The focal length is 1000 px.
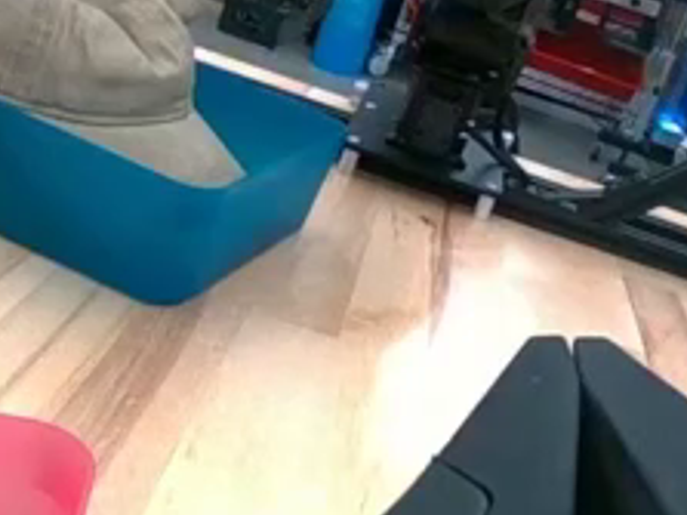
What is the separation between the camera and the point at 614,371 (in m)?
0.091

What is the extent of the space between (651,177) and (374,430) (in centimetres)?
38.9

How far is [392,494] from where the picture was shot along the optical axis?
0.415 metres

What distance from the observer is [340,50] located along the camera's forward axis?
14.634 feet

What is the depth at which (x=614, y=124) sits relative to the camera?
4609 mm

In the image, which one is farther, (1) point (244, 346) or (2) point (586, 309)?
(2) point (586, 309)

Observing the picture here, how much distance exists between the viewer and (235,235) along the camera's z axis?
1.706 feet

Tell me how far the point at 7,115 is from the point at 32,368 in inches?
5.16

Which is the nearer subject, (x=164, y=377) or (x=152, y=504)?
(x=152, y=504)

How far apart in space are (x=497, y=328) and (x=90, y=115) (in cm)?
25.2

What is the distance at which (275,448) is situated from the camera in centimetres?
42.2

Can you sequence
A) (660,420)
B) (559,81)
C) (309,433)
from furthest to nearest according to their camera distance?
(559,81), (309,433), (660,420)

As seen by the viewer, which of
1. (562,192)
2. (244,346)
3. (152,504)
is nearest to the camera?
(152,504)

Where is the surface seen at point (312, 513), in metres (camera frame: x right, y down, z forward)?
(-0.010, 0.097, 0.389)

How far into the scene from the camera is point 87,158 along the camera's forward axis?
18.88 inches

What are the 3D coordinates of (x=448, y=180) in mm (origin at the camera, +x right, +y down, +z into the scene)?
(81, -59, 758)

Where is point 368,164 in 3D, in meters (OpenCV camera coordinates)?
(0.021, -0.071, 0.767)

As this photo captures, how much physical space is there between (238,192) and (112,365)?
102mm

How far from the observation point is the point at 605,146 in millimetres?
4606

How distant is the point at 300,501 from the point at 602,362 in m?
0.315

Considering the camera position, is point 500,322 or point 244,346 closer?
point 244,346

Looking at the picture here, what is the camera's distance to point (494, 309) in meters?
0.604

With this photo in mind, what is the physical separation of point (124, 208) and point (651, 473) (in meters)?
0.429
